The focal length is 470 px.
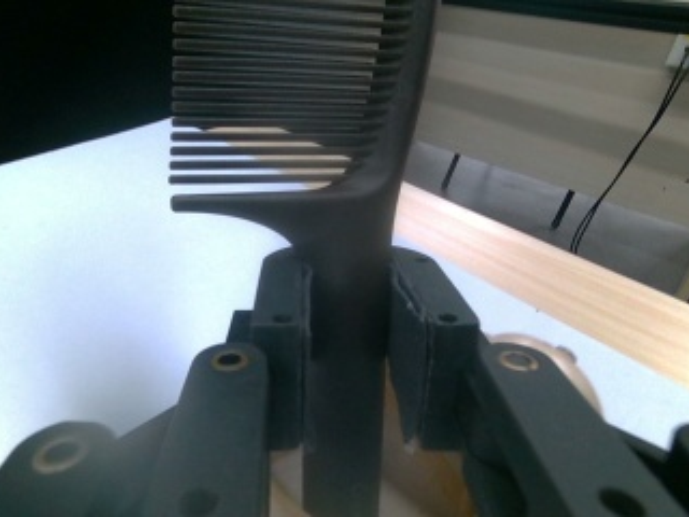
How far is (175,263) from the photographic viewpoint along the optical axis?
277mm

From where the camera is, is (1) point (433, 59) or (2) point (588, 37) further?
(1) point (433, 59)

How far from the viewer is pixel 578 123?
1.238m

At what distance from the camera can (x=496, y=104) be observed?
1.362 meters

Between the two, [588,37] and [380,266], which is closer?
[380,266]

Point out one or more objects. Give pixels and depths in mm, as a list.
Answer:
- black comb [321,138]: 90 mm

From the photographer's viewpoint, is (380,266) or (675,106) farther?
(675,106)

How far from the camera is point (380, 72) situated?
88 millimetres

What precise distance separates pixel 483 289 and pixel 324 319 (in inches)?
7.79

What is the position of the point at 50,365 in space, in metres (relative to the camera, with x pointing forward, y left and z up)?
(0.208, 0.139, -0.050)

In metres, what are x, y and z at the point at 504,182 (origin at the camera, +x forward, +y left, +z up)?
(1.934, -0.637, 0.306)

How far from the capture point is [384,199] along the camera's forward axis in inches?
3.50

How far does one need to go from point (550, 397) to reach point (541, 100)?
137.6 cm

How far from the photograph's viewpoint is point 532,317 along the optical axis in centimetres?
25.6

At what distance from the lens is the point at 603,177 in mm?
1253

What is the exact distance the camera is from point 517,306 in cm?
26.2

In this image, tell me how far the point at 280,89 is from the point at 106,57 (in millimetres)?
718

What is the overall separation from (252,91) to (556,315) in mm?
256
